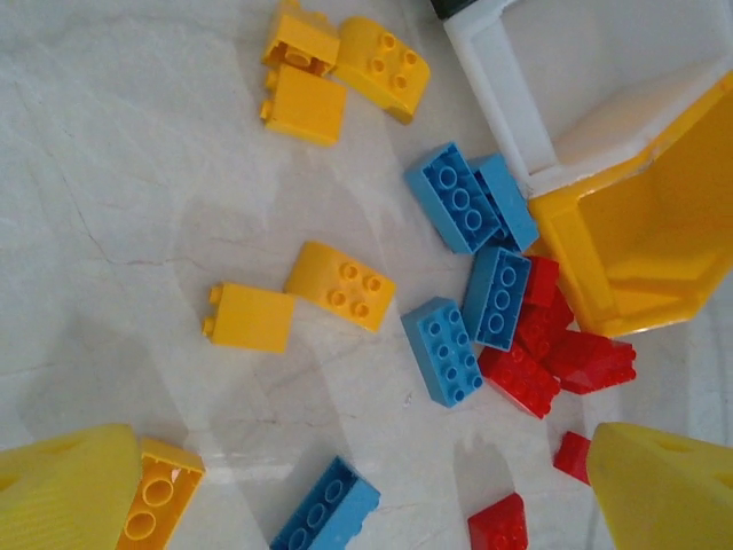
### Working left-to-right across the frame, which of the yellow brick located at (253, 317) and the blue brick located at (439, 338) gets handled last, the yellow brick located at (253, 317) or the blue brick located at (439, 338)?
the blue brick

### Which border of the frame, right or left, lies furthest from the white container located at (578, 80)?
left

### Is this statement false or true: the blue brick located at (439, 338) is not to the right of the yellow lego located at (326, 277)?
false

